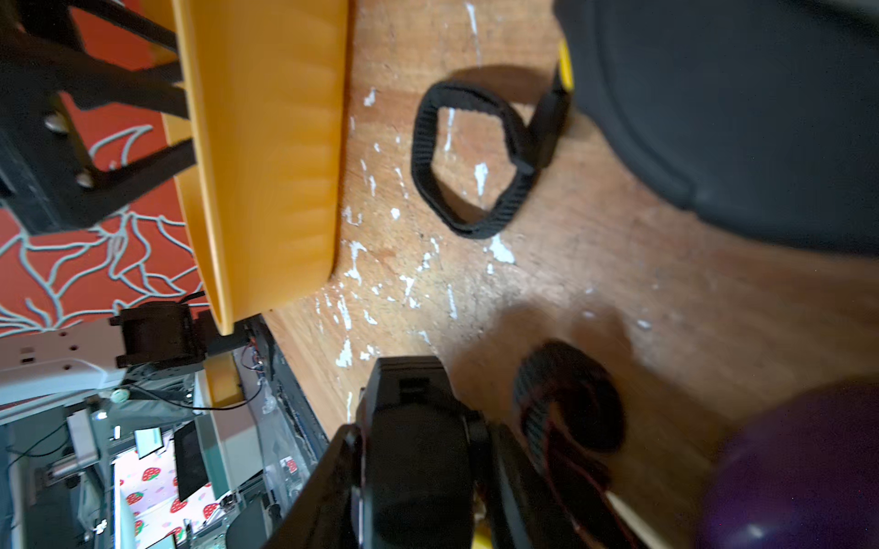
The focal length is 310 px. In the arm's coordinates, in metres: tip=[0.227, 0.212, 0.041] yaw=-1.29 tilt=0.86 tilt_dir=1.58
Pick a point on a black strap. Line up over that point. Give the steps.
Black strap: pixel (529, 142)
Spot straight below the gripper: (494, 397)
Gap right in the image ~ 0.014 m
Gap up in the image ~ 0.082 m
Image right, in the arm's axes = (cos(yaw), sin(yaw)) = (cos(-1.29), sin(-1.29)) = (0.277, -0.961)
Image up, in the arm's axes = (-sin(yaw), cos(yaw)) = (0.961, 0.277)
Move = gap right * image right + gap up * image up = 0.014 * (0.277, -0.961) + 0.082 * (0.961, 0.277) = (0.083, 0.009) m
Goal = tip + move = (0.227, 0.212) + (0.083, 0.009) = (0.310, 0.221) m
Length of the move = sqrt(0.083**2 + 0.009**2) = 0.083 m
Lined up already (within 0.02 m)? 0.083 >= 0.02, so no
